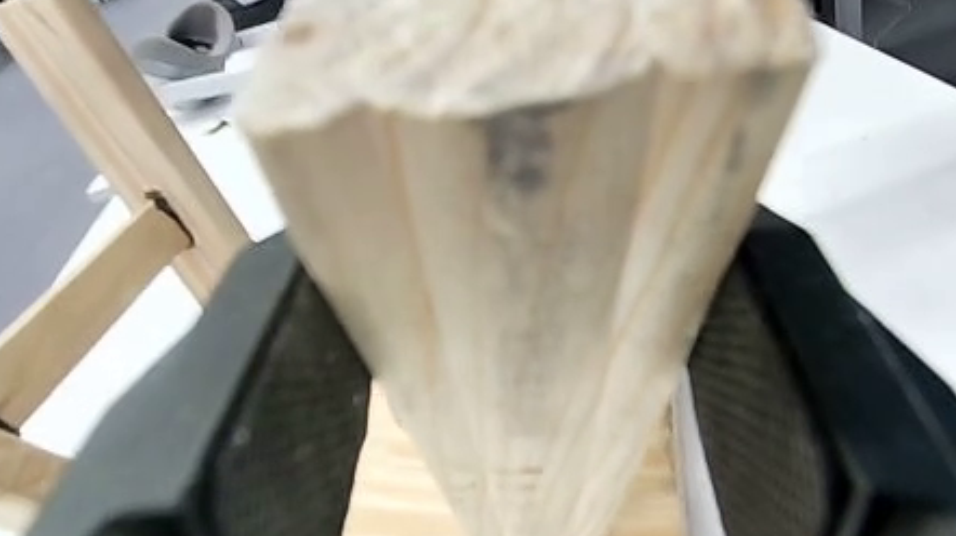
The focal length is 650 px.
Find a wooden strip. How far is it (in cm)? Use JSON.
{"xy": [46, 344], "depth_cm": 21.1}
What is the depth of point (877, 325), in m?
0.06
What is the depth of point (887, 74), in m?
0.41
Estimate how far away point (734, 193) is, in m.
0.06
